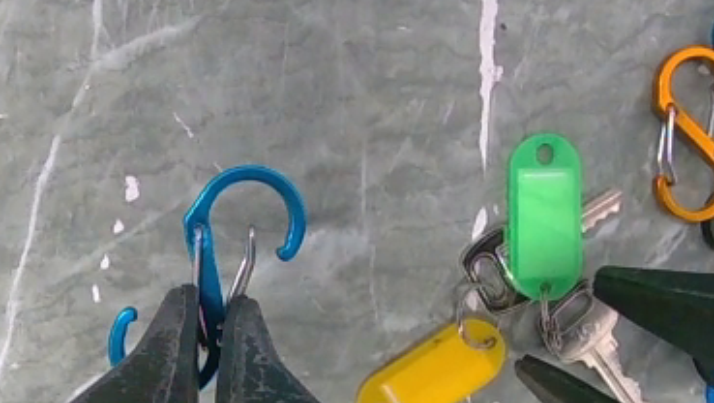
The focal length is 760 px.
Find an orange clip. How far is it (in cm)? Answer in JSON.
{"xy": [676, 119], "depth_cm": 22.0}
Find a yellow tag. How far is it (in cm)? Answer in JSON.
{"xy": [444, 369], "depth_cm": 22.3}
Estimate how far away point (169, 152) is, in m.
0.208
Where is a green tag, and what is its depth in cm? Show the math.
Position in the image: (544, 167)
Opposite edges: (544, 134), (544, 297)
Apparent size = 297 - 134 = 163 px
True size ≈ 4.8 cm
Depth = focal length × true size / apparent size = 760 × 4.8 / 163 = 22.4 cm
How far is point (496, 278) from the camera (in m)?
0.226
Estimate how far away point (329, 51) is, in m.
0.210
